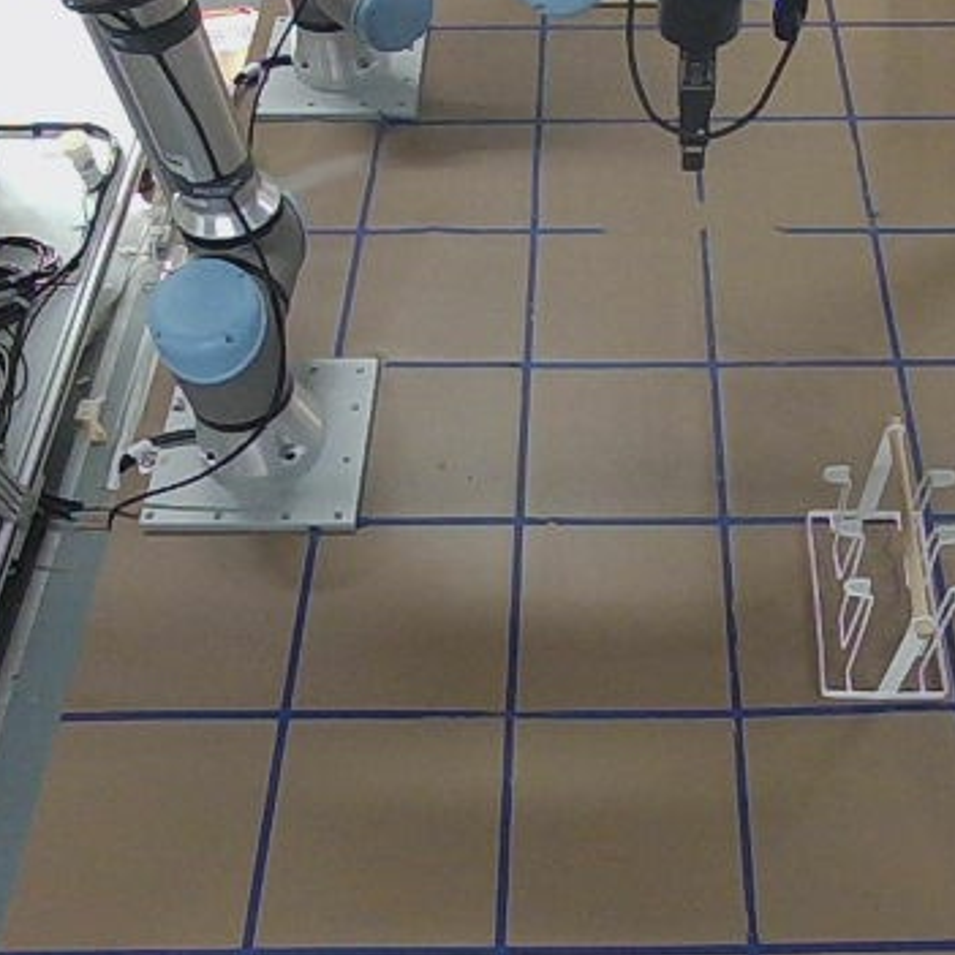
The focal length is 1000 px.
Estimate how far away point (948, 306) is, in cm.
134.9
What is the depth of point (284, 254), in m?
1.11
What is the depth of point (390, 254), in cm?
139.4
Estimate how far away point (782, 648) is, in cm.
109.8
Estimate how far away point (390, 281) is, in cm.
137.0
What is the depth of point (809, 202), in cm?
144.4
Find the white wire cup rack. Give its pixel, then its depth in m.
(882, 616), 1.115 m
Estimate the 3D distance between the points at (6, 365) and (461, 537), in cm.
151.9
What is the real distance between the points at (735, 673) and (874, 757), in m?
0.17
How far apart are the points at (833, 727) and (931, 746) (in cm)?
10.1
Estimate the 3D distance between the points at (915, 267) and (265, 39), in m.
1.12
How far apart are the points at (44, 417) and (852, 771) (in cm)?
186.6
